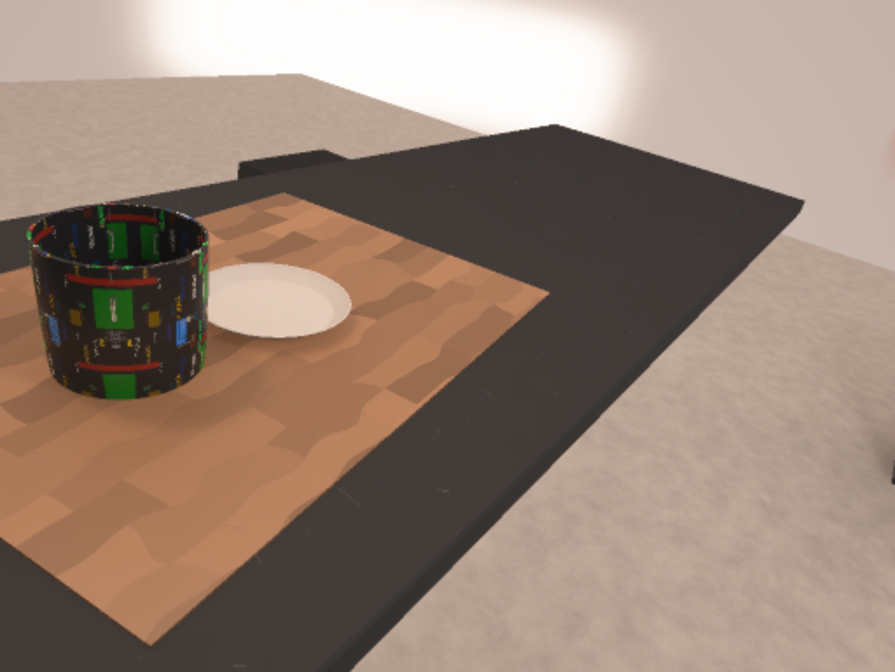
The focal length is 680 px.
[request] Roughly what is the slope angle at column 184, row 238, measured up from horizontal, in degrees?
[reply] 90°.
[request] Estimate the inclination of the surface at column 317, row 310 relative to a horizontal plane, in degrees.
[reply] 0°.
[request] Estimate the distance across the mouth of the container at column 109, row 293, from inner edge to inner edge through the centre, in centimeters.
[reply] 10.6 cm.
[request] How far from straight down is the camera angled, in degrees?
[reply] 61°.
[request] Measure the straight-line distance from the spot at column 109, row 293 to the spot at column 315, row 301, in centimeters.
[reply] 22.2 cm.
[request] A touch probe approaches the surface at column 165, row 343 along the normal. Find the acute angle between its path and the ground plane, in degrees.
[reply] 2°.
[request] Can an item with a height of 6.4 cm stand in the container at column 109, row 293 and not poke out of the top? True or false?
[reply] True.
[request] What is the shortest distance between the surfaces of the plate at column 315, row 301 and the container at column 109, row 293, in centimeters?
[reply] 1.0 cm.
